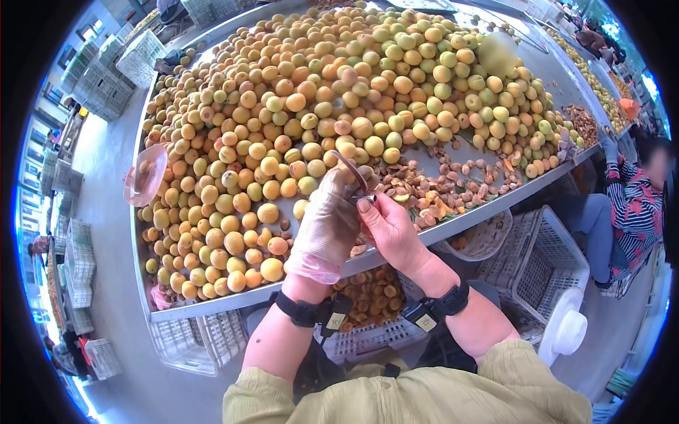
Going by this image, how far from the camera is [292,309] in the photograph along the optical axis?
0.25 metres

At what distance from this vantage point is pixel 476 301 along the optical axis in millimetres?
255

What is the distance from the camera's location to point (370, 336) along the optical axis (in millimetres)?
618

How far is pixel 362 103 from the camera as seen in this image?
17.48 inches

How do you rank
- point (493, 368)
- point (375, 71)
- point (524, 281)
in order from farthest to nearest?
point (524, 281), point (375, 71), point (493, 368)

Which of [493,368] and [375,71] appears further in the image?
[375,71]

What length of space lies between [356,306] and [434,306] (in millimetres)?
505

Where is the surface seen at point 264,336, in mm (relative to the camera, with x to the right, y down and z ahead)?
(-114, 165, 243)

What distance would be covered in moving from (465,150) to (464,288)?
35.3 cm

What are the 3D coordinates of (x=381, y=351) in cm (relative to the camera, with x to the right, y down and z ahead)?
(8.7, 36.9, 49.6)

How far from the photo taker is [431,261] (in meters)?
0.27

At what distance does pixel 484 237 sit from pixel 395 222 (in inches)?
22.60

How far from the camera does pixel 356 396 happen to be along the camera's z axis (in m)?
0.20

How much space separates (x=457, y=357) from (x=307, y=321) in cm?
29.0

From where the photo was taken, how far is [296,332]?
9.97 inches

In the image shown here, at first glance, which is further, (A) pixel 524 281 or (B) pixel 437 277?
(A) pixel 524 281

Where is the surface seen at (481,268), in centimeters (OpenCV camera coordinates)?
(55.6, 22.8, 77.7)

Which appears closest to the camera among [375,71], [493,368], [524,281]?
[493,368]

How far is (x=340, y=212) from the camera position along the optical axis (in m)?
0.29

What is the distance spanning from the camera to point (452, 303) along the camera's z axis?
0.835ft

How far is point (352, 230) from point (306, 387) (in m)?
0.30

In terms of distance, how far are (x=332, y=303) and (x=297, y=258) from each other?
0.273 ft
